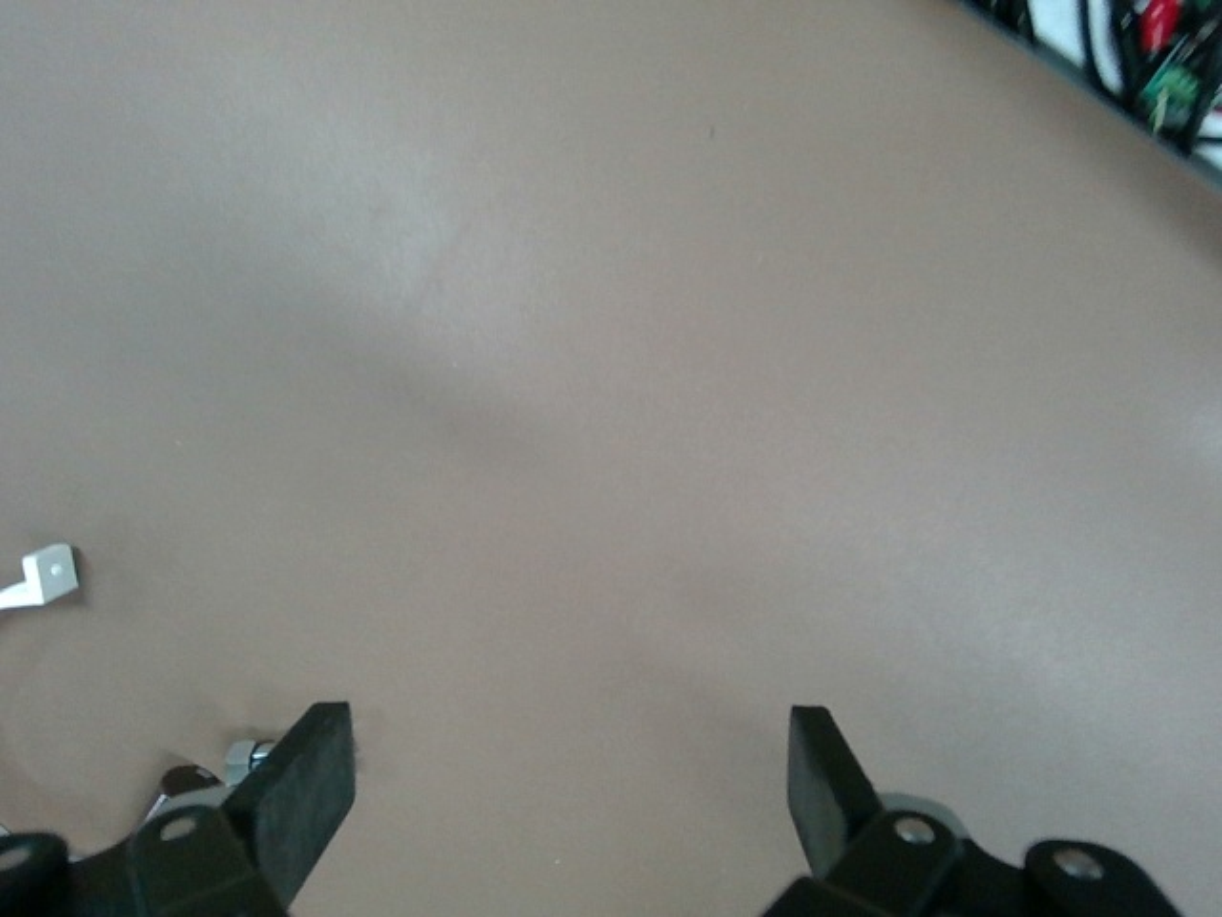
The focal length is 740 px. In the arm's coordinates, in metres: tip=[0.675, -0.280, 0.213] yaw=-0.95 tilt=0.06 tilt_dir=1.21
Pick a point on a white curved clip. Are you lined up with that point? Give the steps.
White curved clip: at (48, 568)
Spot straight below the gripper: (613, 572)
Gap right in the image ~ -0.292 m
Gap up in the image ~ 0.009 m
Image right, in the arm's axes = (cos(yaw), sin(yaw)) = (cos(-0.95), sin(-0.95)) = (0.582, -0.813)
Image up, in the arm's axes = (-sin(yaw), cos(yaw)) = (0.813, 0.582)
Move = gap right * image right + gap up * image up = -0.292 * (0.582, -0.813) + 0.009 * (0.813, 0.582) = (-0.163, 0.243) m
Target = tip + move = (0.675, -0.280) + (-0.163, 0.243) = (0.512, -0.037) m
Distance to move = sqrt((-0.163)**2 + 0.243**2) = 0.293 m
Lined up (within 0.02 m)? 0.293 >= 0.02, so no
